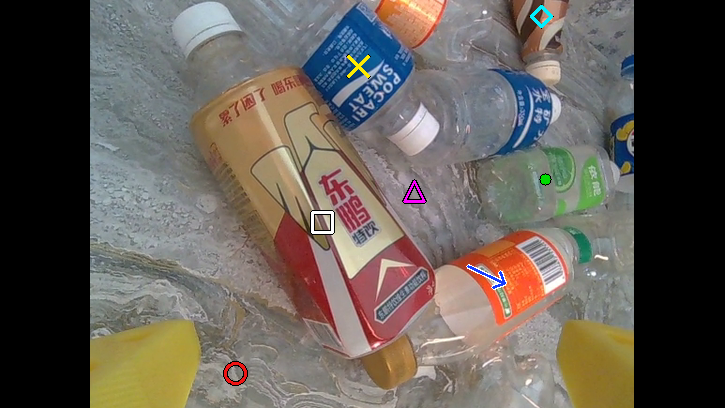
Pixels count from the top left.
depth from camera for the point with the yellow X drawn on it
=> About 196 mm
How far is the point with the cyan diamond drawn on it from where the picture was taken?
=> About 348 mm
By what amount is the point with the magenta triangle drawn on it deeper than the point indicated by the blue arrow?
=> About 50 mm
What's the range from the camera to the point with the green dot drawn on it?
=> About 272 mm
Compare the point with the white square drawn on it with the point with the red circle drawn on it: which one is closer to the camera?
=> The point with the white square drawn on it
